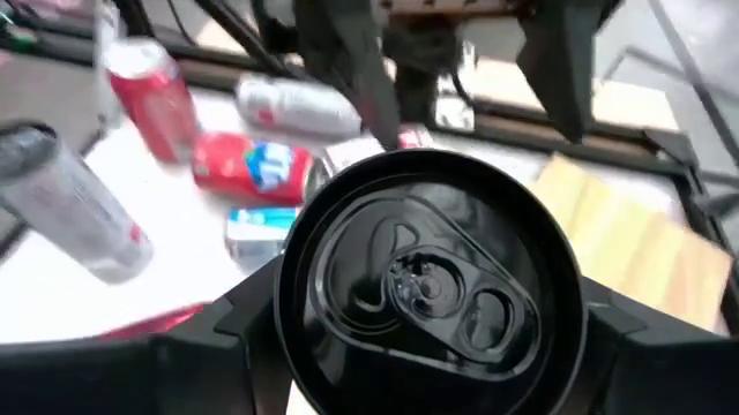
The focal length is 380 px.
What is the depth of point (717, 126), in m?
1.64
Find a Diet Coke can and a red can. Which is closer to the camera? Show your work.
Diet Coke can: at (54, 195), depth ~ 25.9 cm
Red can: at (147, 82), depth ~ 36.6 cm
Depths: 25.9 < 36.6
Closer to the camera: Diet Coke can
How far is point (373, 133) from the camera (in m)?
0.16
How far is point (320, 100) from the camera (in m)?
0.46
